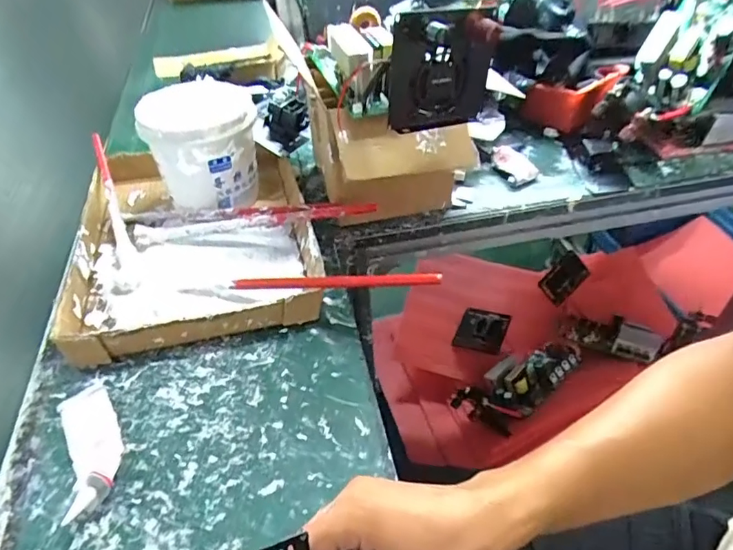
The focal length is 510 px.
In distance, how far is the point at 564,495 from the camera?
0.29 metres

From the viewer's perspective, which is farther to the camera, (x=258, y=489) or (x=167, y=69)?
(x=167, y=69)

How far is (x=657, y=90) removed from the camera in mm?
622

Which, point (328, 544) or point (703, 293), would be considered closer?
point (328, 544)

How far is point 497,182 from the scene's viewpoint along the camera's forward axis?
2.105ft

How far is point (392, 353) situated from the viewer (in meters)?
1.03

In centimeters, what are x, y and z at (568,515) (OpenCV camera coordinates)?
(12.1, 14.4, 30.4)

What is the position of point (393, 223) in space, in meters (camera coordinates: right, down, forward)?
(0.030, -0.059, 0.581)

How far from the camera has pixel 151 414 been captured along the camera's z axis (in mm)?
413

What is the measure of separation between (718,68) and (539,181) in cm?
25.1

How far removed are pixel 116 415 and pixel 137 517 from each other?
0.293ft

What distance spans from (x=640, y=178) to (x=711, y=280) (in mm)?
990

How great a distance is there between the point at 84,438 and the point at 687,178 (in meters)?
0.69

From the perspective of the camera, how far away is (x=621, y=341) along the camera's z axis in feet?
3.02

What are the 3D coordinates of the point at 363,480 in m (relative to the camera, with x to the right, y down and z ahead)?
(-0.002, 0.124, 0.305)

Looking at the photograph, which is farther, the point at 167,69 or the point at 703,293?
the point at 703,293

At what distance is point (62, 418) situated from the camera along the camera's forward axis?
1.342 ft

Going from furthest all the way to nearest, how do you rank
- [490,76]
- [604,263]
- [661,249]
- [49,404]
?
1. [661,249]
2. [604,263]
3. [490,76]
4. [49,404]

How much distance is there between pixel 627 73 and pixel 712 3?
11.3 centimetres

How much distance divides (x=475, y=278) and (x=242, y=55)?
63.7 centimetres

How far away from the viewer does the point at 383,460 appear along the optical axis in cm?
38.1

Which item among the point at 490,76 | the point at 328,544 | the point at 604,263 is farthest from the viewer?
the point at 604,263

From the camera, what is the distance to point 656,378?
1.178 feet
